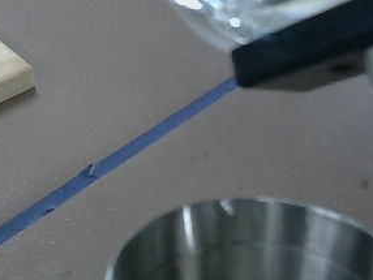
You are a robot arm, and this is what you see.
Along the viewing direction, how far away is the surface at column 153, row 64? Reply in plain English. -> By my estimate, the surface at column 153, row 64 is 435 millimetres from the camera.
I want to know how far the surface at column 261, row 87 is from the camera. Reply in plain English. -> The distance between the lens and the surface at column 261, row 87 is 141 millimetres.
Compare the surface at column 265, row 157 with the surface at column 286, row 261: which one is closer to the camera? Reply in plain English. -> In this photo, of the surface at column 265, row 157 and the surface at column 286, row 261, the one closer to the camera is the surface at column 286, row 261.
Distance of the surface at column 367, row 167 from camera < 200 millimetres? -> No
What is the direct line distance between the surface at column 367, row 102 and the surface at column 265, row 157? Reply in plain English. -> The surface at column 367, row 102 and the surface at column 265, row 157 sit about 98 millimetres from each other.
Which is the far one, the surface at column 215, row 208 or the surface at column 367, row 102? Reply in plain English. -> Between the surface at column 215, row 208 and the surface at column 367, row 102, the greater distance from the camera belongs to the surface at column 367, row 102.
